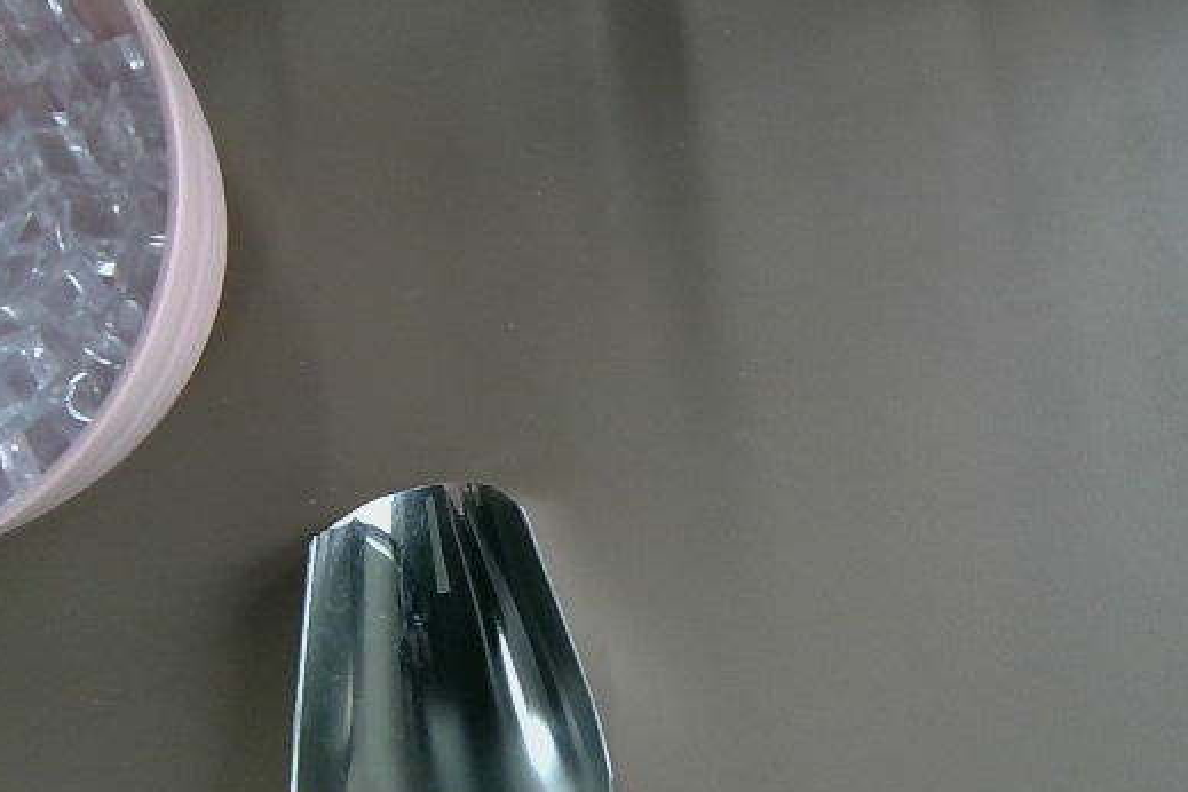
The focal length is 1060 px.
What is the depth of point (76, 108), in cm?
31.3
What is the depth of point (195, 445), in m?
0.358
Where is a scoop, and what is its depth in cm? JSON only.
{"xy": [452, 779], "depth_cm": 32.5}
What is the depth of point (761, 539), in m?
0.354
